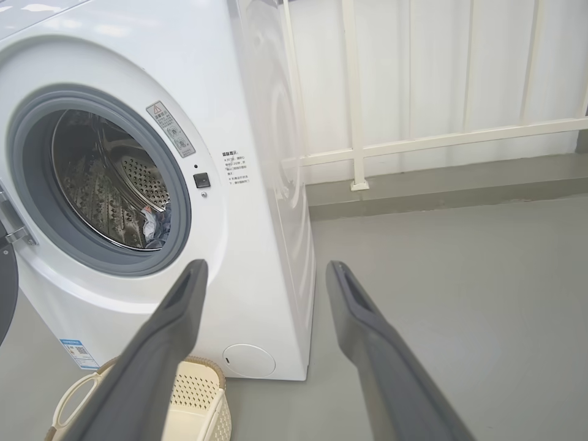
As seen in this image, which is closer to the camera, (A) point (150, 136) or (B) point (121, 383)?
(B) point (121, 383)

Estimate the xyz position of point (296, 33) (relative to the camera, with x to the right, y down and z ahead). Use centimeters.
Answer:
(0.5, -70.5, 119.3)

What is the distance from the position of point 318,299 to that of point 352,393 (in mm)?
296

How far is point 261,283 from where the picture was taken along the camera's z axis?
1.609 ft

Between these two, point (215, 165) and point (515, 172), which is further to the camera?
point (515, 172)

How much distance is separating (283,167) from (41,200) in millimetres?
455

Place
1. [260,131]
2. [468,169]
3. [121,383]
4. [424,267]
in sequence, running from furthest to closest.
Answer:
[468,169] > [424,267] > [260,131] > [121,383]

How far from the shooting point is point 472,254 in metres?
0.942

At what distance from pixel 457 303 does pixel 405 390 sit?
822mm

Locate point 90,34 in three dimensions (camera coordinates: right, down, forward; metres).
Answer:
(-0.246, -0.227, 0.349)

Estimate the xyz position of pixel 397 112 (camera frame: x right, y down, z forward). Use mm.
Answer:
(402, -426, 1281)

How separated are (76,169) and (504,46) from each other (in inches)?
55.31

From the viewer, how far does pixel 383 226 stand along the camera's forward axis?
1.175 meters

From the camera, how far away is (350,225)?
1.225 m

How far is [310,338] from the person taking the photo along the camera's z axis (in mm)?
686

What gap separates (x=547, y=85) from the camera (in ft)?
3.926

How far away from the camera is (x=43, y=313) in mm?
598

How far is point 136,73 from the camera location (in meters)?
0.380

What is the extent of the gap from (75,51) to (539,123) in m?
1.462

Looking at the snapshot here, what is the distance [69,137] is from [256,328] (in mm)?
547

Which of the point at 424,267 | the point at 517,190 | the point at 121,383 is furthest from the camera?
the point at 517,190

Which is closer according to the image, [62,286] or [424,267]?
[62,286]

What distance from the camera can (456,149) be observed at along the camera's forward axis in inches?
54.45
